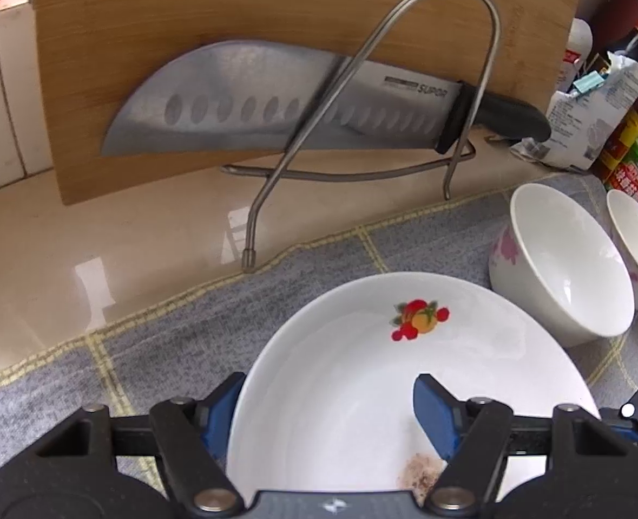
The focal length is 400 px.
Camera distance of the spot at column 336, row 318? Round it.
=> 17 centimeters, roughly.
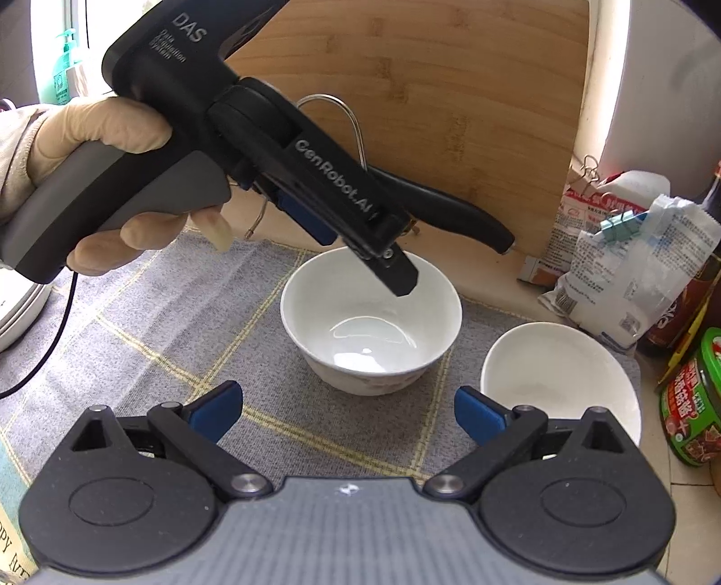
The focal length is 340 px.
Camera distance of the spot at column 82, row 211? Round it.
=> 11 centimeters, roughly.
